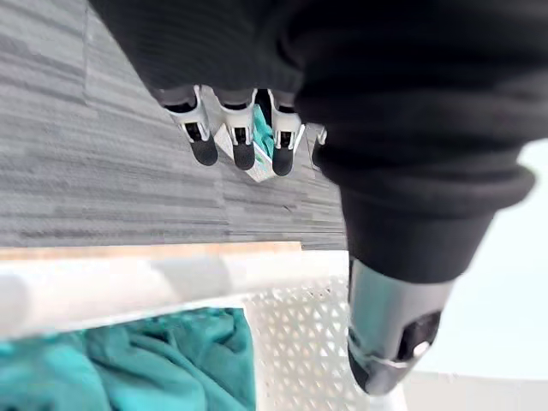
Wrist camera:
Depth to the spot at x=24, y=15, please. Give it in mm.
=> I'd estimate 583 mm.
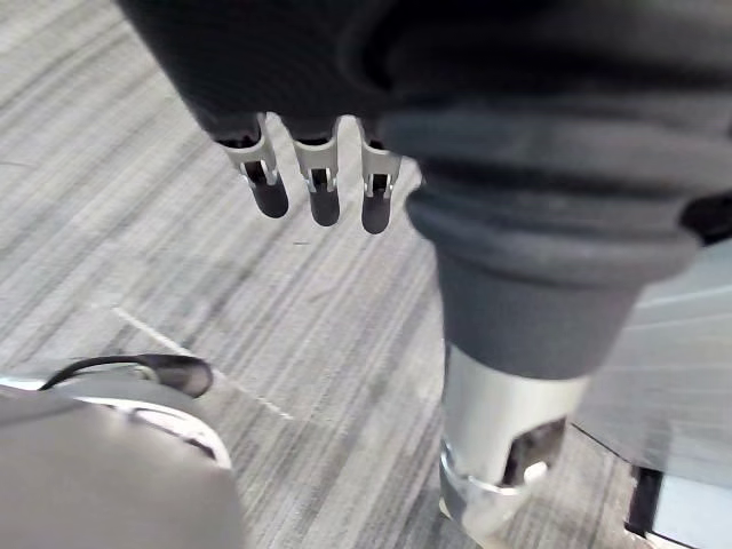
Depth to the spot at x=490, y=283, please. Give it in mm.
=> I'd estimate 68 mm.
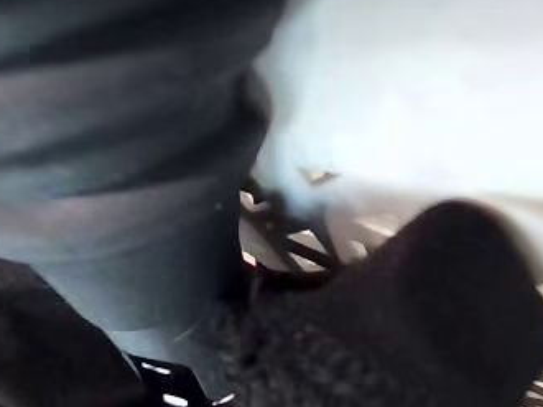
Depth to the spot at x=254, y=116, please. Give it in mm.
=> I'd estimate 86 mm.
